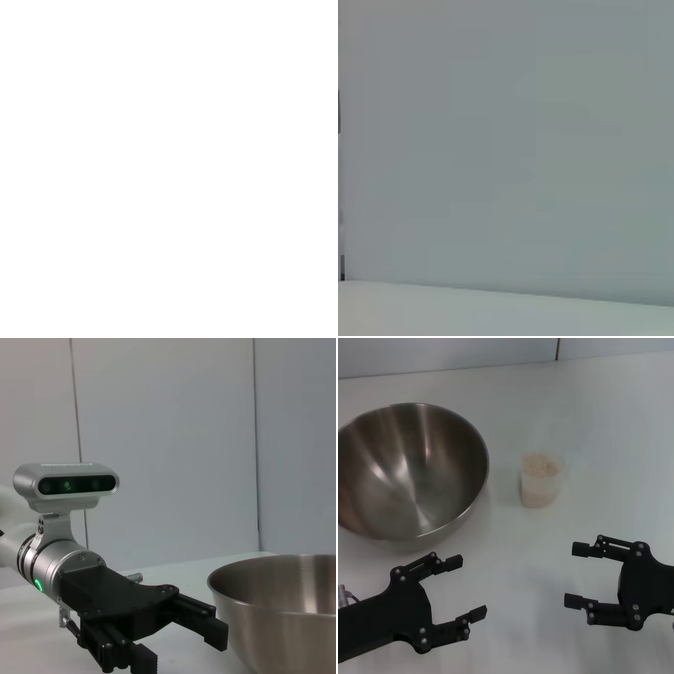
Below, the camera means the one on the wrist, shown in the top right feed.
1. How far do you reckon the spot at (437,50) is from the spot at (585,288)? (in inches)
Looks like 10.9 in.
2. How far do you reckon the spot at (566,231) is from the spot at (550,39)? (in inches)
Looks like 7.3 in.
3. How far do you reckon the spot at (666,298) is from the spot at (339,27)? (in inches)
Looks like 16.8 in.
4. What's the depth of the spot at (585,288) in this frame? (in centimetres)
I'd say 79.8 cm.
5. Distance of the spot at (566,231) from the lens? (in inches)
Around 31.5 in.
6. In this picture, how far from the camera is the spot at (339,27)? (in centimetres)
85.9 cm or so.
